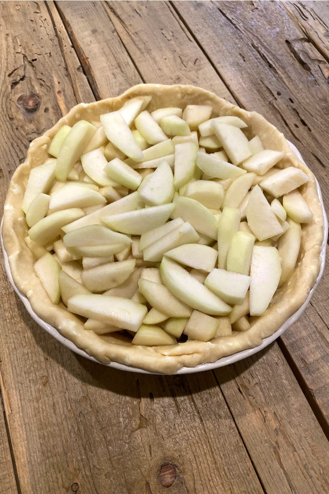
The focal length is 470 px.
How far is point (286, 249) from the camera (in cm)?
41.4
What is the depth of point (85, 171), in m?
0.438
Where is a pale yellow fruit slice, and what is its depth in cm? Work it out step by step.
Position in the image: (109, 310)
Edges: (68, 301), (143, 317)
Apparent size = √((143 - 68)² + (317 - 301)²) = 77 px
Real size ≈ 6.1 cm
Distance from the camera = focal length × real size / apparent size = 470 × 6.1 / 77 = 37.2 cm
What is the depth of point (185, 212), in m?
0.406
